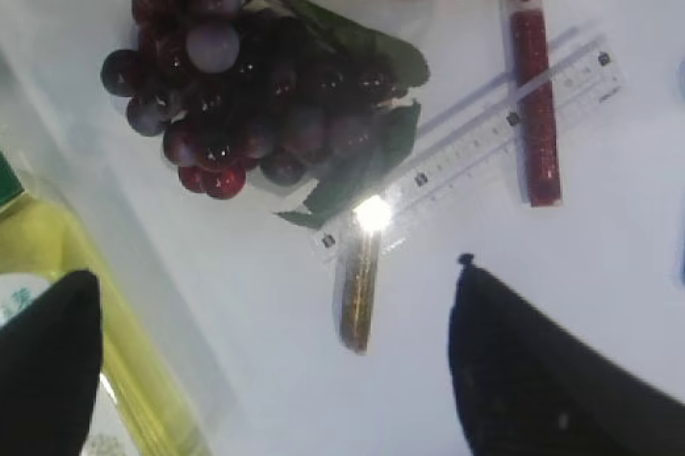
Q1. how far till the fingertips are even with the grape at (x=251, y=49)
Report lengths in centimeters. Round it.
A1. Roughly 13cm

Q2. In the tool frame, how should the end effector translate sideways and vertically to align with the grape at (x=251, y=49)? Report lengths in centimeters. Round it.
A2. 1cm left, 2cm up

